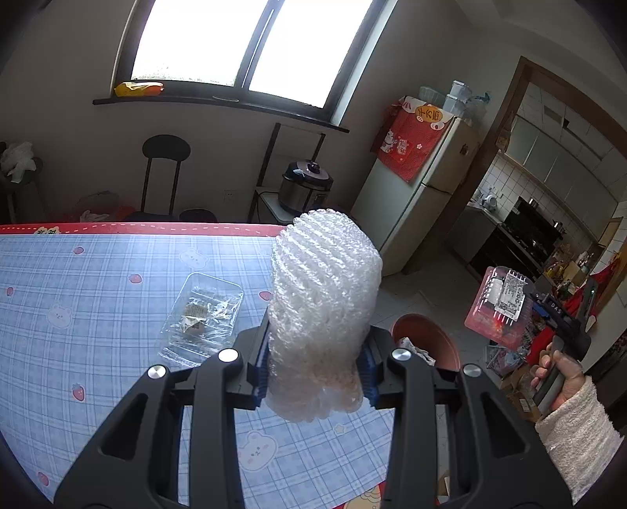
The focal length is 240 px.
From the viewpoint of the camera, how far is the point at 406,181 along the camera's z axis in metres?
1.49

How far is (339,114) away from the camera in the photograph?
4.872 ft

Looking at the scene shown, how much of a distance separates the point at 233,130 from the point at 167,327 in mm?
1162

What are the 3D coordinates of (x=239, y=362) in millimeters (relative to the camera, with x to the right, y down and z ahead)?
(-25, 37, 71)

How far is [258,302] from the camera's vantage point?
0.46m

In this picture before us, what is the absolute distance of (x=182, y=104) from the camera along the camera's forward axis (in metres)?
0.90

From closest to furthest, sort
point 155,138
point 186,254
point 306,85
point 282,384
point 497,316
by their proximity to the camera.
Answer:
1. point 282,384
2. point 497,316
3. point 186,254
4. point 155,138
5. point 306,85

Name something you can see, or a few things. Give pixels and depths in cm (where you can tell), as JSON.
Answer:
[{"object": "pressure cooker", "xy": [306, 186], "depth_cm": 124.5}, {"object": "blue checked tablecloth", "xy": [98, 298]}, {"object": "black chair", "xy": [165, 172], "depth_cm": 109.9}, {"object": "white foam net sleeve", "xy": [325, 290]}, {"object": "clear plastic tray", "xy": [204, 319]}, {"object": "fridge", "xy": [415, 196], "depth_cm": 145.3}]

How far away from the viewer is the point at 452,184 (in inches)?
60.68

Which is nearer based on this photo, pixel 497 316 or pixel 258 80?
pixel 497 316

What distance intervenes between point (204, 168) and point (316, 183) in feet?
2.15

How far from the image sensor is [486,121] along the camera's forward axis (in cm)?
129.7

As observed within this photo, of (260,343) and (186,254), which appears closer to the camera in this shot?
(260,343)

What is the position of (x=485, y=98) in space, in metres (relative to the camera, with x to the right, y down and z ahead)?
(1.159, -1.033, 1.067)

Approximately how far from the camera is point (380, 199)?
1692 mm

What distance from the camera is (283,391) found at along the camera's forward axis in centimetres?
8.4

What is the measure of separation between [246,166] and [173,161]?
1.486 feet

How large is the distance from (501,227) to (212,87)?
3376 millimetres
